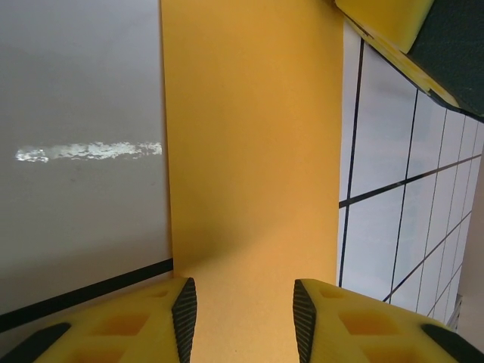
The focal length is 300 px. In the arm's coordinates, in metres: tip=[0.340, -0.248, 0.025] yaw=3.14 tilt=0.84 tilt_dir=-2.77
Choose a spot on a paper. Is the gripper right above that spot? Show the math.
Paper: at (253, 151)
Where the gripper would land: (212, 275)
Offset right in the image ≈ 0.020 m
Offset up in the image ≈ 0.042 m
Image right, in the arm's axes = (cos(yaw), sin(yaw)) = (cos(3.14), sin(3.14)) = (-1.000, 0.002)
Image up, in the arm's axes = (-sin(yaw), cos(yaw)) = (-0.002, -1.000)
Move = offset right × image right + offset up × image up = 0.020 × (-1.000, 0.002) + 0.042 × (-0.002, -1.000) = (-0.020, -0.042) m
New position = tip + move = (0.340, -0.248) + (-0.020, -0.042) = (0.320, -0.290) m
Length of the move = √((-0.020)² + (-0.042)²) = 0.047 m
Lined up (within 0.02 m)? 0.047 ≥ 0.02, so no
